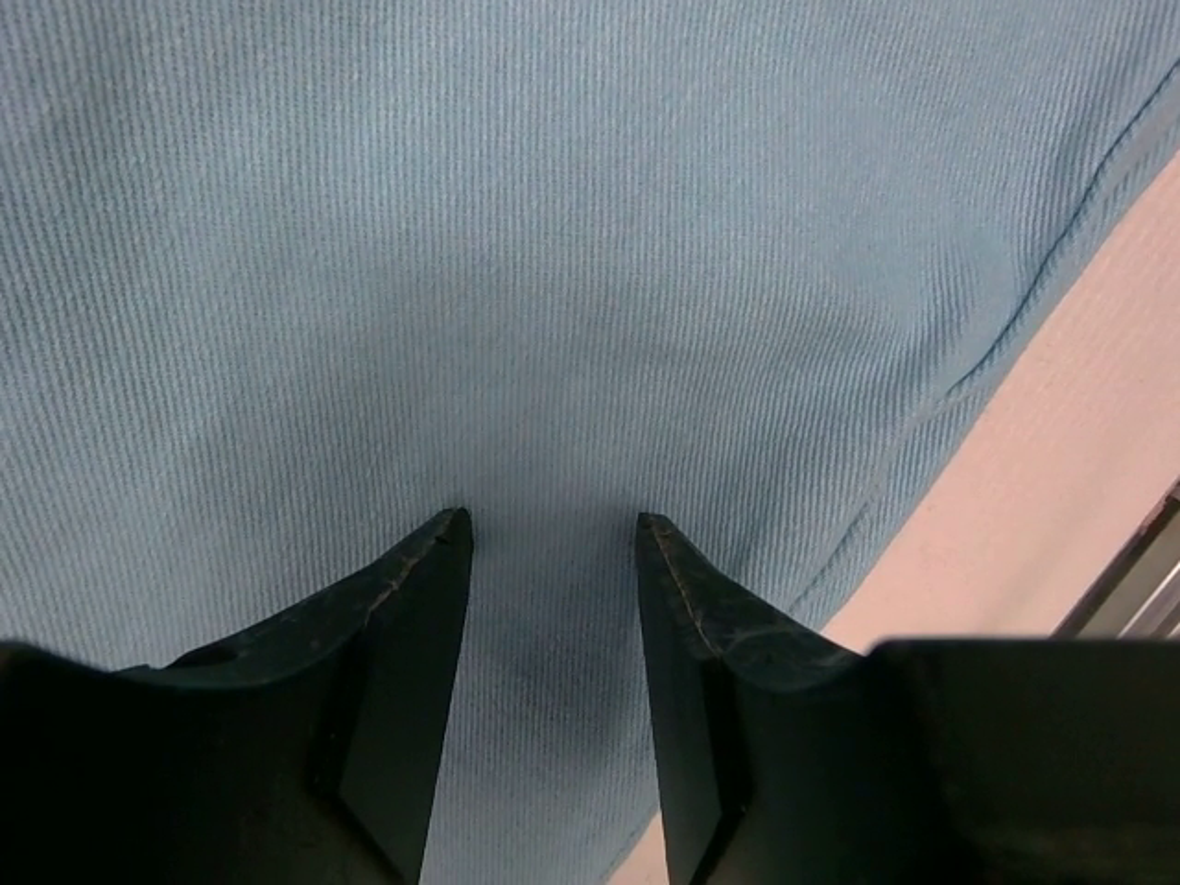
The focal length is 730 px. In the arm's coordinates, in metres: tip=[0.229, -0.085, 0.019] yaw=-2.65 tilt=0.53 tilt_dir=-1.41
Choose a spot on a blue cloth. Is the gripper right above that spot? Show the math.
Blue cloth: pixel (563, 268)
Where the gripper would land: (548, 526)
Error right in the picture ≈ 0.004 m
Error up in the picture ≈ 0.054 m
Picture right, in the arm's axes = (cos(yaw), sin(yaw)) = (cos(-2.65), sin(-2.65)) = (-0.882, -0.472)
Picture up, in the arm's axes = (-sin(yaw), cos(yaw)) = (0.472, -0.882)
Move = error right * picture right + error up * picture up = 0.004 * (-0.882, -0.472) + 0.054 * (0.472, -0.882) = (0.022, -0.050) m
New position = tip + move = (0.229, -0.085) + (0.022, -0.050) = (0.251, -0.135) m
Distance to move = sqrt(0.022^2 + (-0.050)^2) = 0.055 m
Lined up (within 0.02 m)? 0.055 >= 0.02, so no
